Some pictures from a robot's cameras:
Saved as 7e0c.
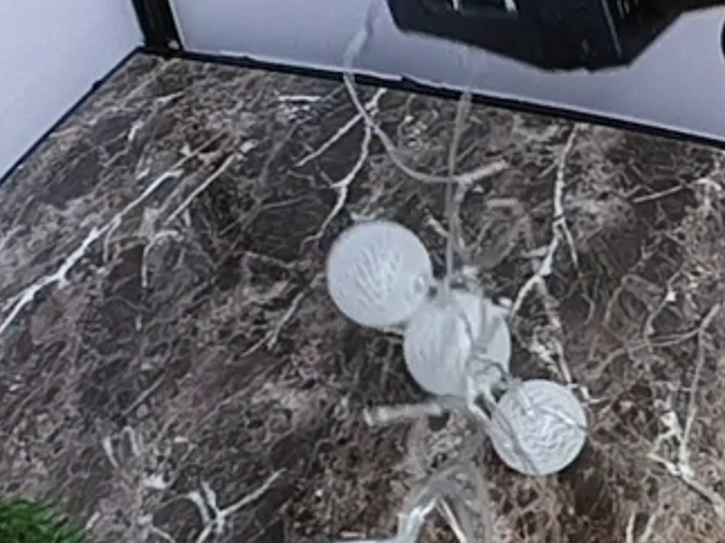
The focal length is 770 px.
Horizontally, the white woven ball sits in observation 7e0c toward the right.
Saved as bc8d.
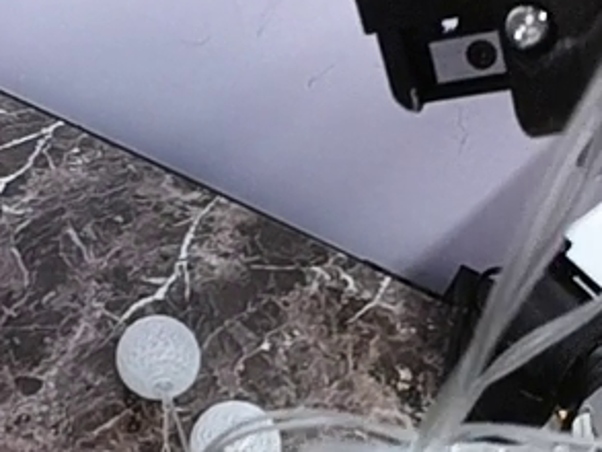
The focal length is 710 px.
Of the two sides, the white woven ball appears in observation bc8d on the left.
